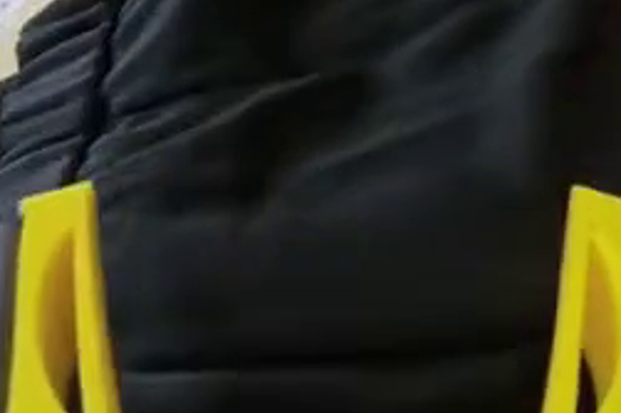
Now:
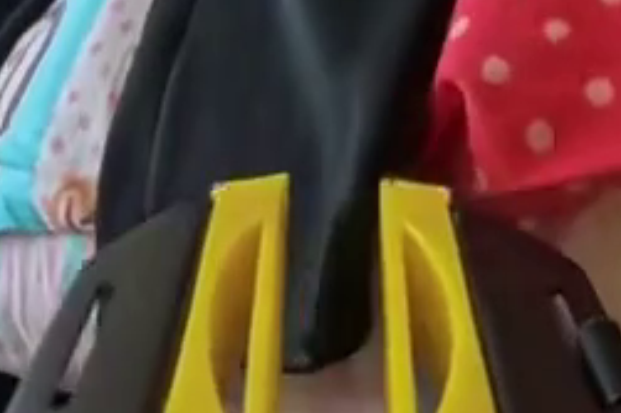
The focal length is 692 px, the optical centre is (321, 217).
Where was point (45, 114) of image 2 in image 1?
out of view
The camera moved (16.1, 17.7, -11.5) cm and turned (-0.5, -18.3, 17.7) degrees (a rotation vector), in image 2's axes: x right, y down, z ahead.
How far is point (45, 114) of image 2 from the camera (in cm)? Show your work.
Same point in image 1: out of view, so can't triangulate
Estimated depth ≈ 33.8 cm
